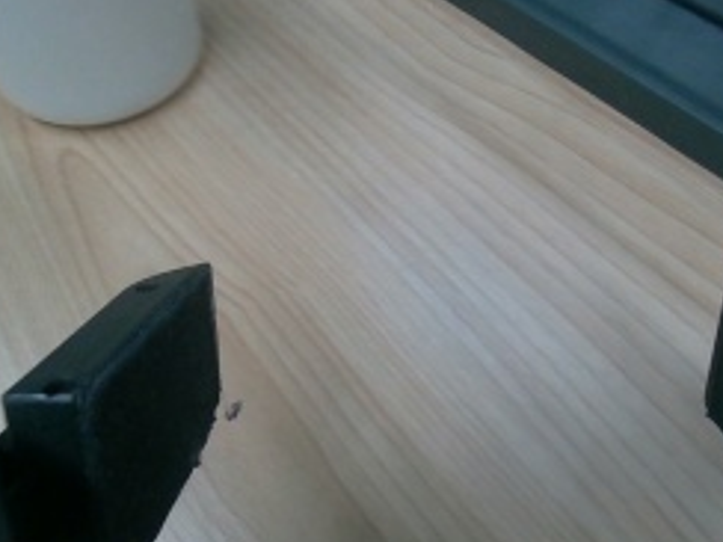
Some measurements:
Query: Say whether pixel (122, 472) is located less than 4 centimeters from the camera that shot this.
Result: No.
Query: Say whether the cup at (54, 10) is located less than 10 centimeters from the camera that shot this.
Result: No.
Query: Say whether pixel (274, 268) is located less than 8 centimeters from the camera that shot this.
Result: No.
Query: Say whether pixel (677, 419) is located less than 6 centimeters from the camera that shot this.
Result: No.
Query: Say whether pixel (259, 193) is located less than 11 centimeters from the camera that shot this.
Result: No.
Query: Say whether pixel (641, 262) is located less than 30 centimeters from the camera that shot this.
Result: Yes.
